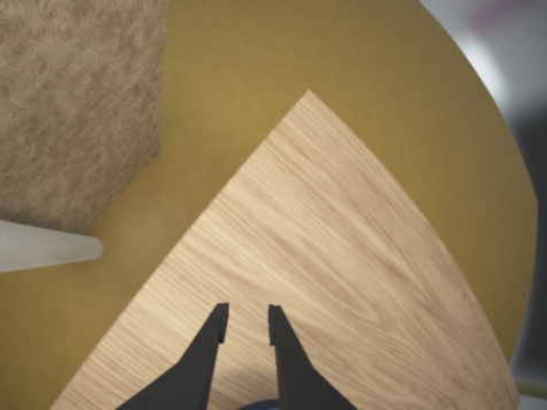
the point at (x=95, y=100) z distance from camera (m) ... 0.4
the point at (x=313, y=73) z distance from camera (m) ... 1.5
the point at (x=50, y=204) z distance from camera (m) ... 0.5
the point at (x=228, y=162) z distance from camera (m) ... 1.2
the point at (x=440, y=164) z distance from camera (m) ... 1.9
the point at (x=241, y=145) z distance from camera (m) ... 1.2
sensor-to-point at (x=302, y=75) distance (m) ... 1.4
measured distance the point at (x=50, y=204) to the point at (x=313, y=73) (m) ... 1.5
